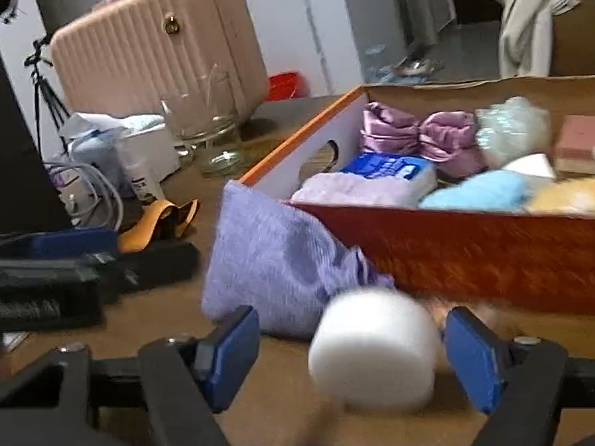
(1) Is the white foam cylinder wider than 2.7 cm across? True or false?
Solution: true
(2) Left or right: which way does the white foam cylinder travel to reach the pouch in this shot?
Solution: left
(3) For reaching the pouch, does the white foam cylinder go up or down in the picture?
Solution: up
